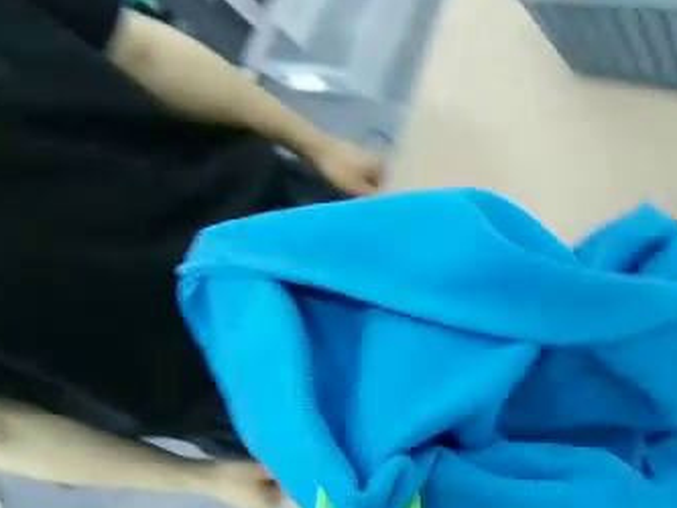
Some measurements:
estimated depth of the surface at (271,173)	28 inches
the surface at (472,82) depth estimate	25 inches
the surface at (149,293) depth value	26 inches
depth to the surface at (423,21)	73 inches
